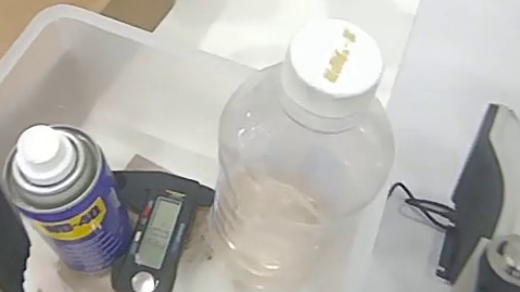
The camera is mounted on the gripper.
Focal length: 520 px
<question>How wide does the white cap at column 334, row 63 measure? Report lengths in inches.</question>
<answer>About 1.1 in.</answer>
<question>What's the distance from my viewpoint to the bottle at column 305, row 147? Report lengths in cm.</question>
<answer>About 18.3 cm.</answer>
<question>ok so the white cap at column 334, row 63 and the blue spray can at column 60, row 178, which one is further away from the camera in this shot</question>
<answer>The blue spray can.</answer>
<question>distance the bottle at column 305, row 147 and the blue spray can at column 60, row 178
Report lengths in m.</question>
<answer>About 0.103 m.</answer>
